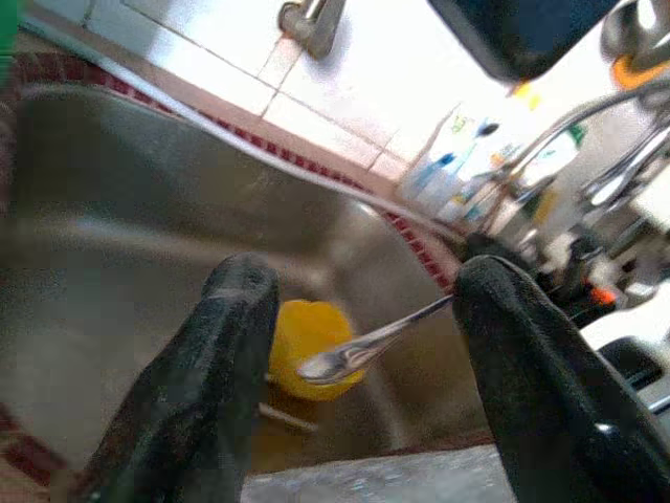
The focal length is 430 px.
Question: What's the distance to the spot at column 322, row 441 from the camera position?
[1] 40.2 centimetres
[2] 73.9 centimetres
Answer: [1]

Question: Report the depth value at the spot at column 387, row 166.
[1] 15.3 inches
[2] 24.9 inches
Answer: [2]

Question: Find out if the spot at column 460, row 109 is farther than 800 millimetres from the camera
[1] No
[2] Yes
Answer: [1]

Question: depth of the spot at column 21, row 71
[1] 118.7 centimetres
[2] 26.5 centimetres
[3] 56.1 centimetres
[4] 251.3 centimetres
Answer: [2]

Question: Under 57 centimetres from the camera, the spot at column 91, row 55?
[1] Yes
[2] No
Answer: [1]

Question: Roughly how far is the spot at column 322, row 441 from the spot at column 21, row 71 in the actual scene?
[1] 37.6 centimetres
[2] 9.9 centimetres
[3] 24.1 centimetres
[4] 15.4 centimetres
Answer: [1]

